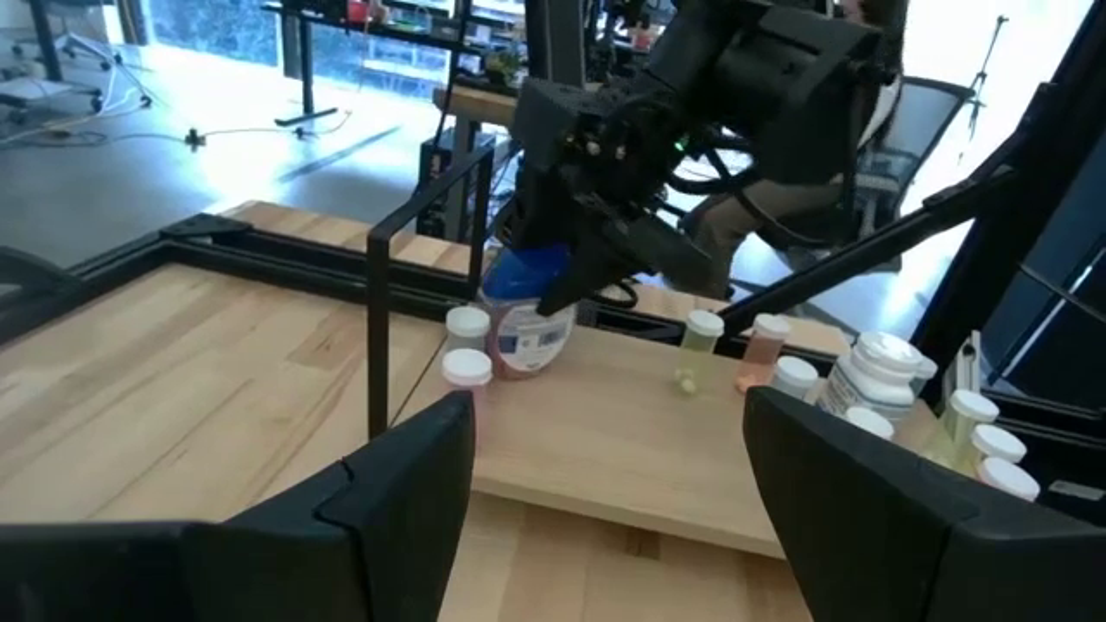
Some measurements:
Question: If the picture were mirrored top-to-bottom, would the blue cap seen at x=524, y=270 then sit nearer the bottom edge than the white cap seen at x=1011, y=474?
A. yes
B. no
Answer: A

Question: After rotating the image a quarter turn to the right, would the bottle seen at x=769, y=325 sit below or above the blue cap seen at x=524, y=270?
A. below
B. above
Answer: A

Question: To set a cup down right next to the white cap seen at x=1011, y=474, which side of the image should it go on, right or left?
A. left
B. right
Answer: B

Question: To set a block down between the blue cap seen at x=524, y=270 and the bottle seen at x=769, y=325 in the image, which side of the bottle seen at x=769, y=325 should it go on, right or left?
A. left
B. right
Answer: A

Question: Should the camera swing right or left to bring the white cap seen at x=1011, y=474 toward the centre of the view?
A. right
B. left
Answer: A

